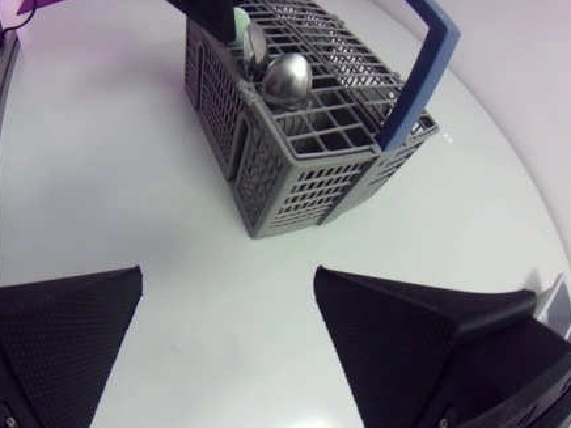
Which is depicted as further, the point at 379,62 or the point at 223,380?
the point at 379,62

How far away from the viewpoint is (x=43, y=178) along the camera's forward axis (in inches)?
8.66

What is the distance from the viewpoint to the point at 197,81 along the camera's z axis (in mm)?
275

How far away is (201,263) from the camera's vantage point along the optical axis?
0.773ft

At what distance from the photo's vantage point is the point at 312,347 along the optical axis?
0.231m

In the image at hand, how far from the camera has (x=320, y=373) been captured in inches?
8.74

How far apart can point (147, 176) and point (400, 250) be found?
0.266 m

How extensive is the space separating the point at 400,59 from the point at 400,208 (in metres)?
0.381

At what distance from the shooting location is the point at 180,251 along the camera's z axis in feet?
0.769

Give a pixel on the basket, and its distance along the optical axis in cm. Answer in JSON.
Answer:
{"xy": [303, 134], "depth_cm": 17.3}

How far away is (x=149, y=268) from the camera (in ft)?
0.722

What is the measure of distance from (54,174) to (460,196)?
1.637ft

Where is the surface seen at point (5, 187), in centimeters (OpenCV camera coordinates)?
(-27.8, -2.3, 20.0)

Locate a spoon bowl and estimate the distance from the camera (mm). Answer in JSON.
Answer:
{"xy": [286, 77], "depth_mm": 159}

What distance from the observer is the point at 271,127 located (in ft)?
0.530

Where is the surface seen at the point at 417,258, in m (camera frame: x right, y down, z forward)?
(0.145, 0.049, 0.302)

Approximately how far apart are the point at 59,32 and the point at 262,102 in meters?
0.458

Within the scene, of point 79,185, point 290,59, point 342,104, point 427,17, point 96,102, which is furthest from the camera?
point 96,102

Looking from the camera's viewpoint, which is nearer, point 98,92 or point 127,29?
point 98,92
